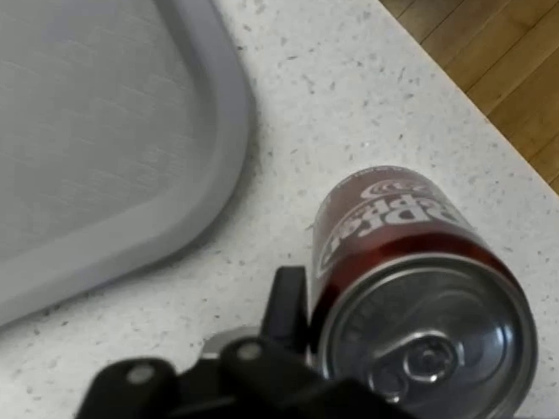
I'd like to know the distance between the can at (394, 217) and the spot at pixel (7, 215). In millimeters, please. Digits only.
161
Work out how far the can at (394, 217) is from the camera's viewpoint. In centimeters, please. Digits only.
16.4
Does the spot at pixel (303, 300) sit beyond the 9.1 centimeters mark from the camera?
Yes
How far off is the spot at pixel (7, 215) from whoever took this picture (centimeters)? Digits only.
25.3
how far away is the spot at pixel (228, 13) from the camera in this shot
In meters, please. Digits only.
0.227
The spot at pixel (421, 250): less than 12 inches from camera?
Yes
